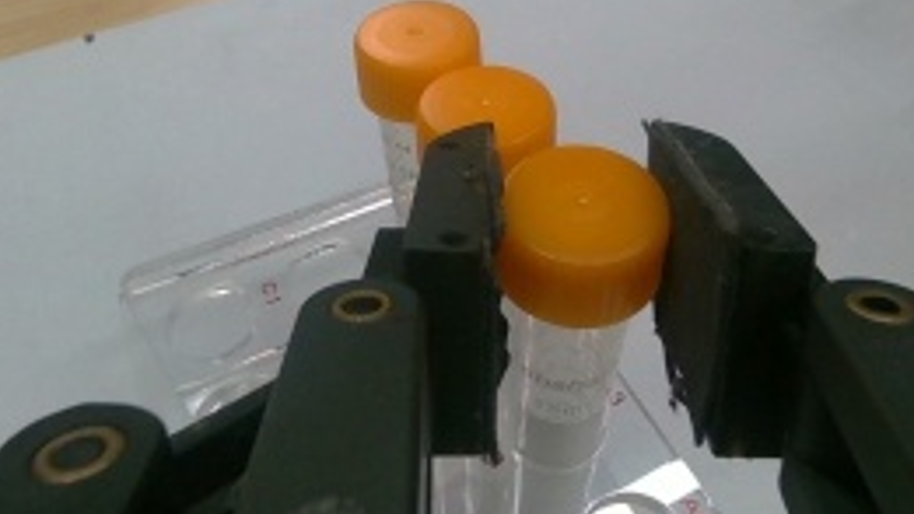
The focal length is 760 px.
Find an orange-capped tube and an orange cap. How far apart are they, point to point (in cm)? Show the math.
Orange-capped tube: at (474, 96), depth ≈ 9.6 cm
Orange cap: at (418, 33), depth ≈ 11.9 cm
Gap across the image ≈ 1.6 cm
Depth gap = 11.9 − 9.6 = 2.3 cm
Straight-line distance = √(gap across the image² + depth gap²) = √(1.6² + 2.3²) = 2.8 cm
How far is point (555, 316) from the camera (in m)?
0.09
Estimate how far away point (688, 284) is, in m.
0.09
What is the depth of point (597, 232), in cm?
8.4
